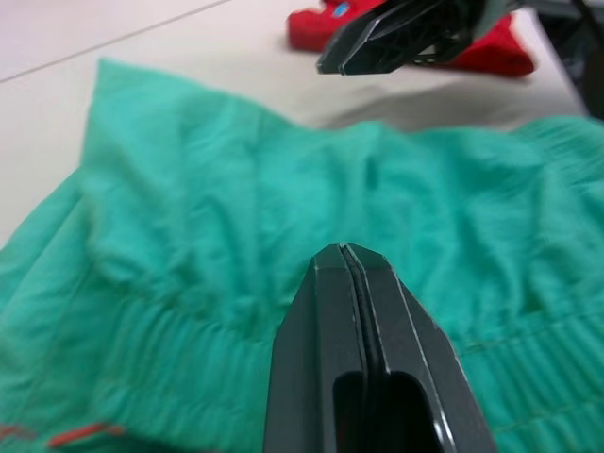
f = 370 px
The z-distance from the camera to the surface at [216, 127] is 12.0 cm.
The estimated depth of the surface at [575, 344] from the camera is 8.3 cm.
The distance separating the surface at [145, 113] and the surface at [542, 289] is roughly 12.3 cm.
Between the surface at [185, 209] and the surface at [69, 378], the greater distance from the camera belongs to the surface at [185, 209].
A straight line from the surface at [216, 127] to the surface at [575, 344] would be 11.4 cm long.
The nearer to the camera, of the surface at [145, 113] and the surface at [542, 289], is the surface at [542, 289].
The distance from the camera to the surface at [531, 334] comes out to 8.9 cm.
